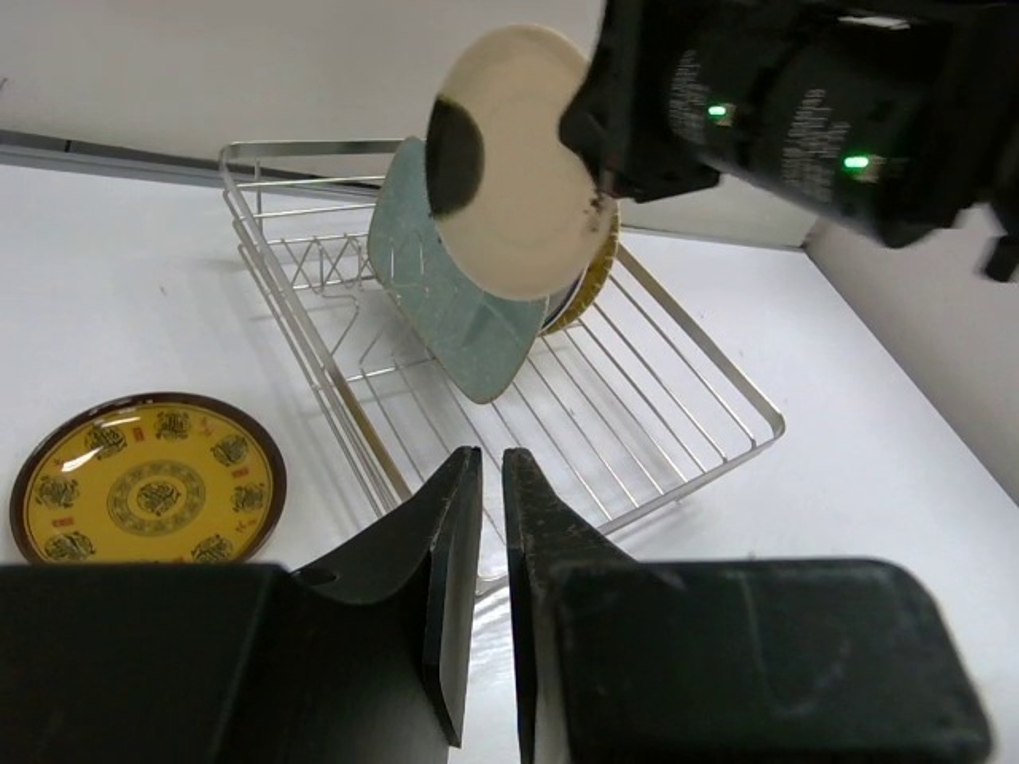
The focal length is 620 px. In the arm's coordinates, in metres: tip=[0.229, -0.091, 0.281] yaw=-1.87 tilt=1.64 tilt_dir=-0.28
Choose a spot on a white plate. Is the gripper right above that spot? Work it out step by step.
White plate: at (521, 218)
Going straight down, the gripper lands at: (350, 748)
Offset right in the picture ~ 0.035 m
Offset up in the picture ~ 0.241 m
Picture right, in the arm's axes = (cos(yaw), sin(yaw)) = (cos(-1.87), sin(-1.87)) = (-0.295, -0.956)
Picture up, in the arm's axes = (-sin(yaw), cos(yaw)) = (0.956, -0.295)
Move = offset right * picture right + offset up * picture up = 0.035 * (-0.295, -0.956) + 0.241 * (0.956, -0.295) = (0.220, -0.105) m
Target = tip + move = (0.229, -0.091) + (0.220, -0.105) = (0.449, -0.196) m
Distance to move = sqrt(0.220**2 + (-0.105)**2) = 0.244 m
Lined up (within 0.02 m)? 0.244 >= 0.02, so no
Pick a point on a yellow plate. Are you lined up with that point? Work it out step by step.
Yellow plate: at (161, 476)
Going straight down, the gripper lands at: (350, 748)
Offset right in the picture ~ -0.149 m
Offset up in the picture ~ 0.146 m
Picture right, in the arm's axes = (cos(yaw), sin(yaw)) = (cos(-1.87), sin(-1.87)) = (-0.295, -0.956)
Picture up, in the arm's axes = (-sin(yaw), cos(yaw)) = (0.956, -0.295)
Move = offset right * picture right + offset up * picture up = -0.149 * (-0.295, -0.956) + 0.146 * (0.956, -0.295) = (0.184, 0.099) m
Target = tip + move = (0.229, -0.091) + (0.184, 0.099) = (0.413, 0.008) m
Distance to move = sqrt(0.184**2 + 0.099**2) = 0.209 m
Lined up (within 0.02 m)? 0.209 >= 0.02, so no
